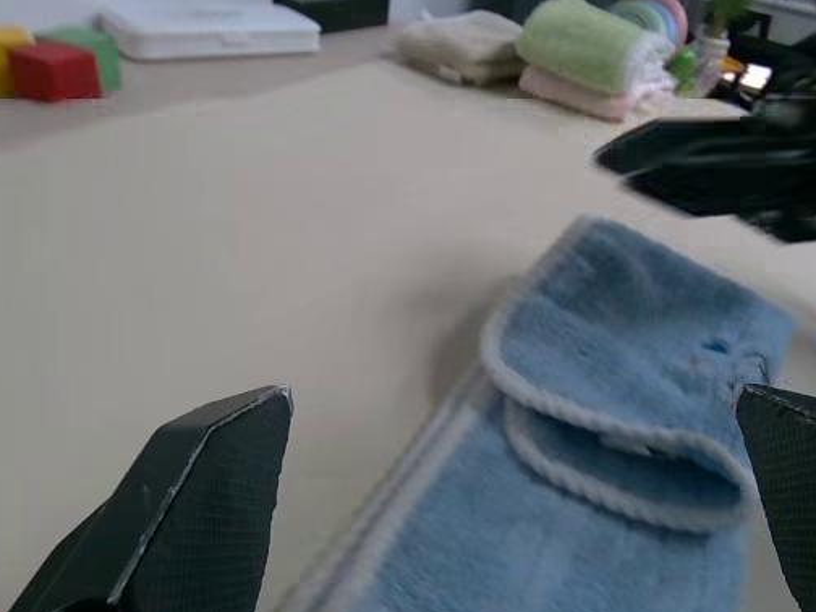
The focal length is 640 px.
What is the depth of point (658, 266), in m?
0.313
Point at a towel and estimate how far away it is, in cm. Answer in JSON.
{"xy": [572, 38], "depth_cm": 60.2}
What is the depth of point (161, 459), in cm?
7.1
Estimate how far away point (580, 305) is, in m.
0.292
